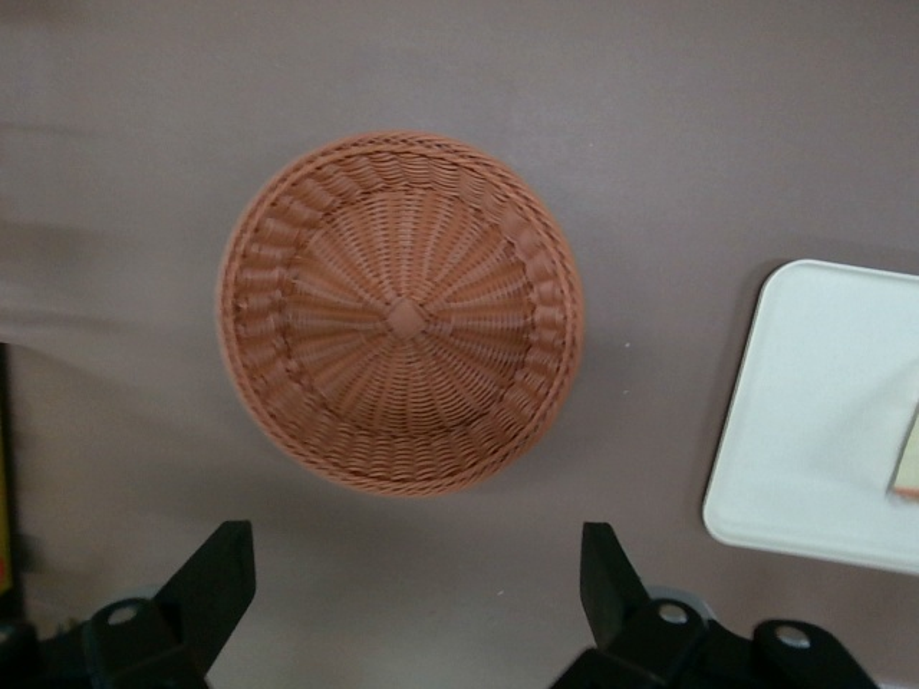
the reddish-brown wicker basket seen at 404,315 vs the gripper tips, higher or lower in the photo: Higher.
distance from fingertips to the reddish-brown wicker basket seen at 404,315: 33.0 cm.
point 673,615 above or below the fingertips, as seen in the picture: Below.
